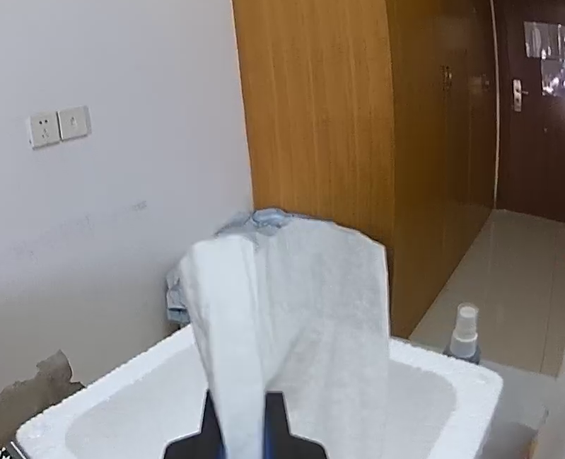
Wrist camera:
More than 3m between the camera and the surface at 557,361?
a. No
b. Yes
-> a
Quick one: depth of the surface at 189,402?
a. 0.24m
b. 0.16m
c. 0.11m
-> a
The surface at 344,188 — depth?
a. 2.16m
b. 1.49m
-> b
